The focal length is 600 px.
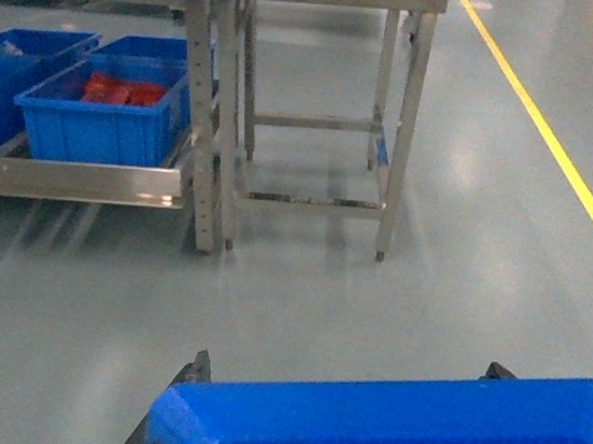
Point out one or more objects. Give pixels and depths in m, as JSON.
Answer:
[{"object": "silver stainless-steel bottom shelf", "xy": [2, 166], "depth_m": 1.479}]

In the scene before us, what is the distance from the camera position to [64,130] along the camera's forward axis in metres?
1.459

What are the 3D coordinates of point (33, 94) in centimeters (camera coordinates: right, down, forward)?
(-65.3, -31.5, 149.0)

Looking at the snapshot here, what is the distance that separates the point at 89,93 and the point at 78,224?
1.366 feet

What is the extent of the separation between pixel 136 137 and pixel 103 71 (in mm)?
507

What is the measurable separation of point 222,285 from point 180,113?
493mm

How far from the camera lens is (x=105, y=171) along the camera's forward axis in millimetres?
1477

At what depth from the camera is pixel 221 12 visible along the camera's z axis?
1.412 metres

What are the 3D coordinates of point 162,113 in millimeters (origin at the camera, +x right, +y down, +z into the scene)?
(-329, -264, 1479)

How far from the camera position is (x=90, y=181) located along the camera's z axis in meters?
1.494

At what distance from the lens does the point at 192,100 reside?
4.940 ft

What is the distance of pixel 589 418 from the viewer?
2.63 inches

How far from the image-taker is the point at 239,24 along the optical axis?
161.3 centimetres

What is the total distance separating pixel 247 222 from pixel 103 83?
24.05 inches

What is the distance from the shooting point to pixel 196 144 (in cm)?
157.6
